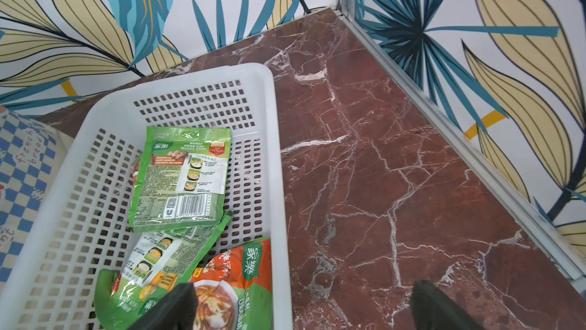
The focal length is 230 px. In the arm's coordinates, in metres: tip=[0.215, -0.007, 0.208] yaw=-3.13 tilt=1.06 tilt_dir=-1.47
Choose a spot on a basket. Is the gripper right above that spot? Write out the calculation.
Basket: pixel (69, 187)
Going straight down, the gripper lands at: (329, 313)
Gap right in the image ≈ -0.294 m
Gap up in the image ≈ 0.112 m
Image right, in the arm's axes = (cos(yaw), sin(yaw)) = (cos(-3.13), sin(-3.13)) = (-1.000, -0.012)
Image up, in the arm's axes = (-sin(yaw), cos(yaw)) = (0.012, -1.000)
Move = gap right · image right + gap up · image up = -0.294 · (-1.000, -0.012) + 0.112 · (0.012, -1.000) = (0.295, -0.108) m
New position = tip + move = (0.215, -0.007) + (0.295, -0.108) = (0.510, -0.115) m
Distance to move = √(0.295² + (-0.108)²) = 0.314 m
Lined up (within 0.02 m)? 0.314 ≥ 0.02, so no
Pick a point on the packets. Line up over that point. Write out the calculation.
Packets: pixel (180, 177)
Going straight down, the gripper lands at: (329, 313)
Gap right in the image ≈ -0.208 m
Gap up in the image ≈ 0.157 m
Image right, in the arm's axes = (cos(yaw), sin(yaw)) = (cos(-3.13), sin(-3.13)) = (-1.000, -0.012)
Image up, in the arm's axes = (-sin(yaw), cos(yaw)) = (0.012, -1.000)
Move = gap right · image right + gap up · image up = -0.208 · (-1.000, -0.012) + 0.157 · (0.012, -1.000) = (0.210, -0.155) m
New position = tip + move = (0.215, -0.007) + (0.210, -0.155) = (0.425, -0.162) m
Distance to move = √(0.210² + (-0.155)²) = 0.261 m
Lined up before moving (within 0.02 m)? 0.261 ≥ 0.02, so no
